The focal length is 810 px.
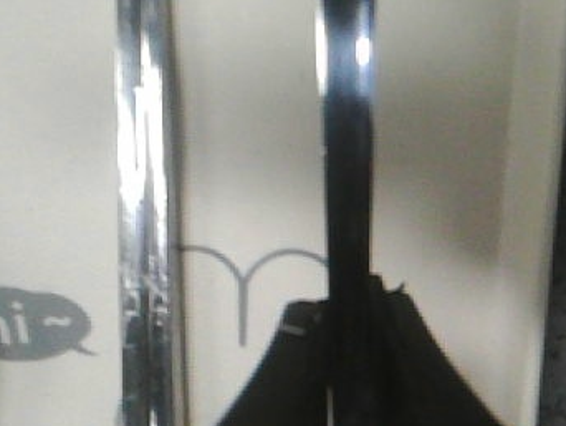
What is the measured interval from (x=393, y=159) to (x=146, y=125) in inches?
2.04

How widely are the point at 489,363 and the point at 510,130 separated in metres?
0.05

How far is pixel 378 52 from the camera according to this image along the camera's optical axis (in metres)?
0.16

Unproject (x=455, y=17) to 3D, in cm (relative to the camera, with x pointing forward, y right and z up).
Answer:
(15.5, 3.4, 3.8)

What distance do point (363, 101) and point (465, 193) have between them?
0.243ft

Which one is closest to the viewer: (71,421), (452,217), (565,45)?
(565,45)

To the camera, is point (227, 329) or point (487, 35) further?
point (227, 329)

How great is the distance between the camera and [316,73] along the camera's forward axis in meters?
0.16

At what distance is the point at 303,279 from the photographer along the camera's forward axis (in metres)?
0.18

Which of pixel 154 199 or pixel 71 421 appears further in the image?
pixel 71 421

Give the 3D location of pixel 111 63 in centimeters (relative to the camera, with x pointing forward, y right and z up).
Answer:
(16.9, -3.5, 3.1)

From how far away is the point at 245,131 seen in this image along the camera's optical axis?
16.9cm

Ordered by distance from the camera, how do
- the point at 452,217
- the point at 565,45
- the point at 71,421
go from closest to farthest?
the point at 565,45 < the point at 452,217 < the point at 71,421

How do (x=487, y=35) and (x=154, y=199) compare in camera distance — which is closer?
(x=487, y=35)

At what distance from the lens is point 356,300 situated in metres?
0.11

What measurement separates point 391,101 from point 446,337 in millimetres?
53

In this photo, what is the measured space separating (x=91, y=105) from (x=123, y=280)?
0.04 meters

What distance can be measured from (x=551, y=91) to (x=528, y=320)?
4.6 cm

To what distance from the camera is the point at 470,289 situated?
6.79 inches

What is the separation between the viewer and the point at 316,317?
10.7cm

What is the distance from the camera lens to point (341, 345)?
0.10m

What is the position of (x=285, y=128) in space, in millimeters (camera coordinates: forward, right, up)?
(168, 0, 17)

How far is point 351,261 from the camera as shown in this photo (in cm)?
10.7
